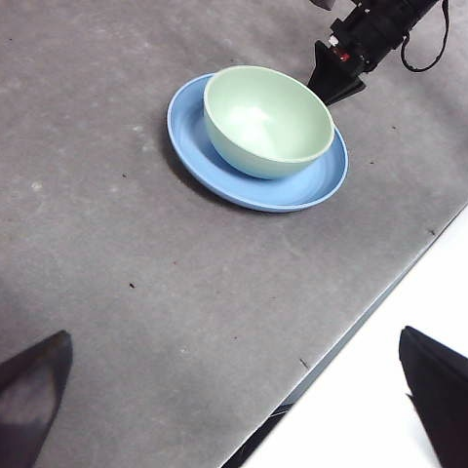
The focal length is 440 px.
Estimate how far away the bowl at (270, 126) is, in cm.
47.8
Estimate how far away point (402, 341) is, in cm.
11.9
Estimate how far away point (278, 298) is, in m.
0.40
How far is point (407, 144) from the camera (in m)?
0.56
